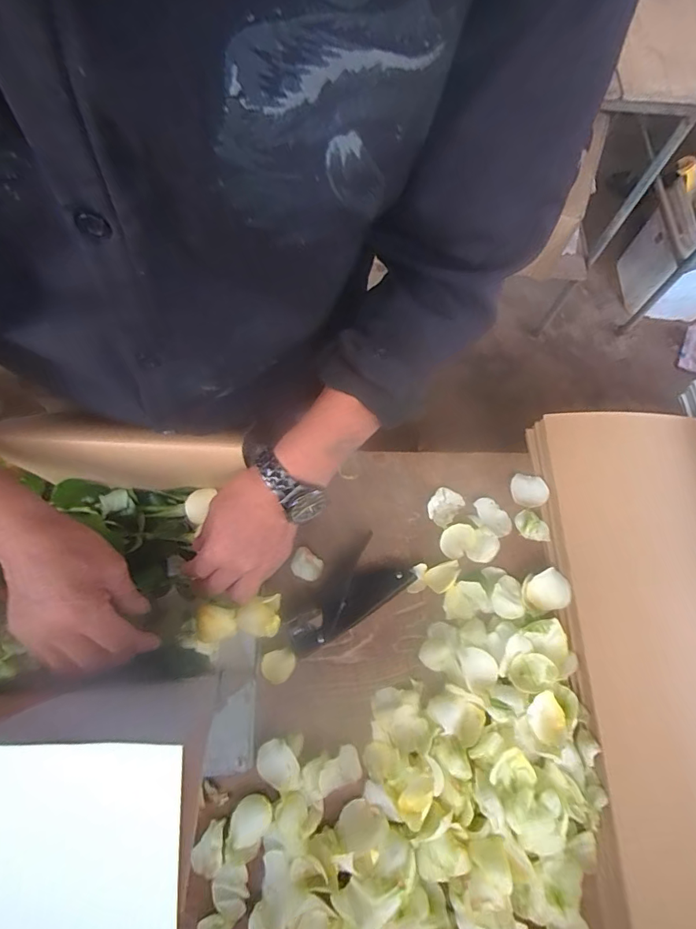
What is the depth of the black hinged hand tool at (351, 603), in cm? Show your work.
Edge pixels: (293, 653), (412, 565)
Actual size across the view ≈ 16.5 cm
Size in the image = √((412 − 293)² + (653 − 565)²) = 148 px
Focal length ≈ 460 px
Depth = focal length × actual size / size in the image = 460 × 16.5 / 148 = 51.3 cm
